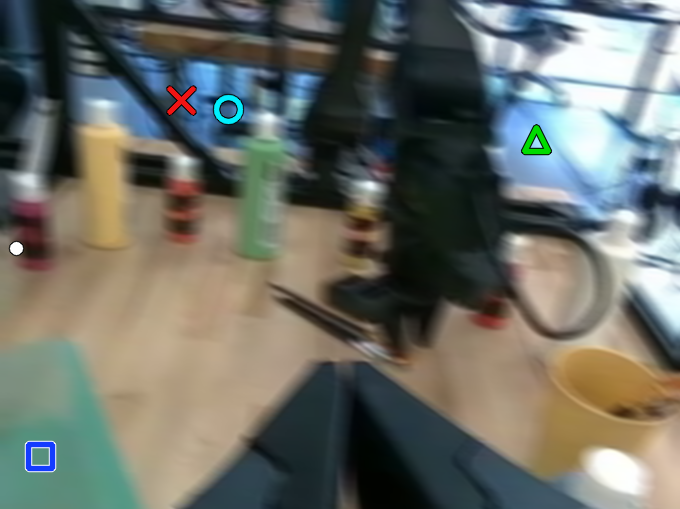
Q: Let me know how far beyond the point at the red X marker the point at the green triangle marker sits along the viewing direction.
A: 205 cm.
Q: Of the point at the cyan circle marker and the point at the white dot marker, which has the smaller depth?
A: The point at the white dot marker.
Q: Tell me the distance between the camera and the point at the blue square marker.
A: 45 cm.
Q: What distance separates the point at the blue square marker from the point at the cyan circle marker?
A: 277 cm.
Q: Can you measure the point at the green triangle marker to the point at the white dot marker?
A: 365 cm.
